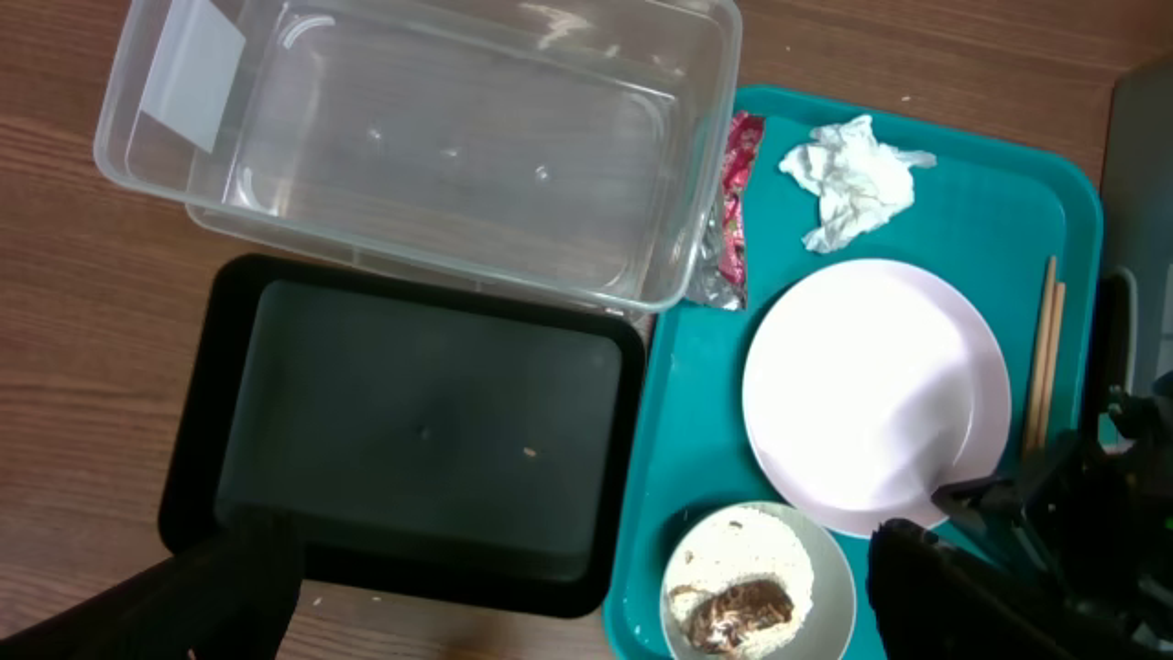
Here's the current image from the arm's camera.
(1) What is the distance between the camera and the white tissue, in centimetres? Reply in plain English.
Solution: Looking through the camera, the white tissue is about 40.3 centimetres away.
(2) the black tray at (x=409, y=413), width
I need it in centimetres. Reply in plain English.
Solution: The width of the black tray at (x=409, y=413) is 27.7 centimetres.
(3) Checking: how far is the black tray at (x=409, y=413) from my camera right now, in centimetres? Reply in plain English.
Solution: In this image, the depth of the black tray at (x=409, y=413) is roughly 39.7 centimetres.
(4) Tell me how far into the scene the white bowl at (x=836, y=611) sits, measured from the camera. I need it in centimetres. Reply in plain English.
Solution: The white bowl at (x=836, y=611) appears at a camera distance of 37.5 centimetres.
